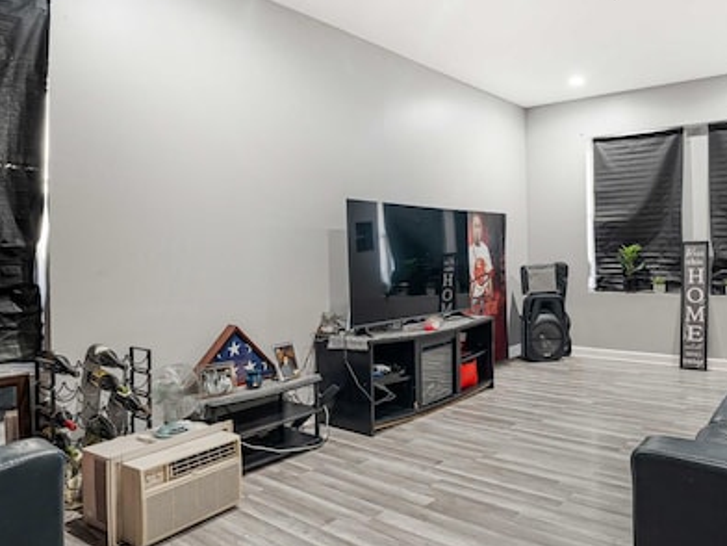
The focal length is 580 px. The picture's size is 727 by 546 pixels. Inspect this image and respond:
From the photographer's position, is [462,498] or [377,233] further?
[377,233]

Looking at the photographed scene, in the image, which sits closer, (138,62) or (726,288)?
(138,62)

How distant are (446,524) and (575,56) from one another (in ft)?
12.7

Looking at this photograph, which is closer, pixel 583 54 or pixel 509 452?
pixel 509 452

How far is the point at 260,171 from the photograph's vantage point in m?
3.66

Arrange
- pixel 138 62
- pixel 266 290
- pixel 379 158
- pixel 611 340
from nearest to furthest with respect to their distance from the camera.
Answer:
pixel 138 62 → pixel 266 290 → pixel 379 158 → pixel 611 340

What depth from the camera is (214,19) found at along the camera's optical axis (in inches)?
134

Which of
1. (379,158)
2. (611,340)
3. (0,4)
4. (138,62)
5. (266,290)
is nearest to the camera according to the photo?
(0,4)

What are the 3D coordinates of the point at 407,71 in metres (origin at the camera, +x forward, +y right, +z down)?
(4.74, 0.37, -1.67)

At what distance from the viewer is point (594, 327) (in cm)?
585

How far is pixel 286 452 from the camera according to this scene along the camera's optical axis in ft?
10.7

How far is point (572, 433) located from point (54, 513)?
2.81 metres

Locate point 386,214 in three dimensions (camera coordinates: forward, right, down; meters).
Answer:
(3.98, 0.17, -0.41)

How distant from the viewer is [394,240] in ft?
13.2

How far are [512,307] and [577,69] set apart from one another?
2443mm

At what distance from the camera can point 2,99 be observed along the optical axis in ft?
8.60

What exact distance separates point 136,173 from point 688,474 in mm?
2796

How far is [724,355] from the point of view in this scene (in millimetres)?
5088

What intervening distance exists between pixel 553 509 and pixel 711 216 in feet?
12.9

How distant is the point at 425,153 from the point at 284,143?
1.55 meters

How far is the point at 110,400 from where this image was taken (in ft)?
9.03

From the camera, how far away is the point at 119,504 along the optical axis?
2398 millimetres

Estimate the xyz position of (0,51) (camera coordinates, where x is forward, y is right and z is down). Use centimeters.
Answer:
(261, -155, -96)
